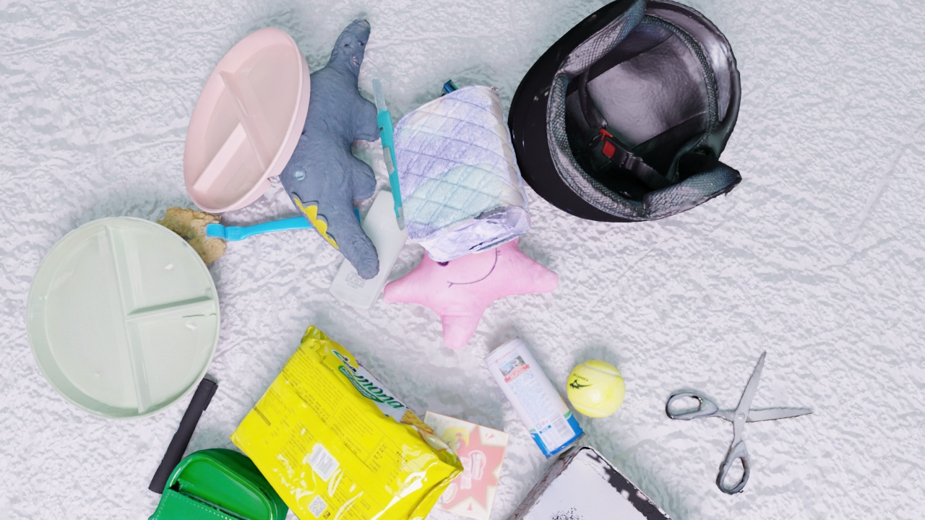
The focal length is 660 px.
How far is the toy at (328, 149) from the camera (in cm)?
80.8
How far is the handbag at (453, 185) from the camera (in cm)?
75.6
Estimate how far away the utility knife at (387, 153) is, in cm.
80.8
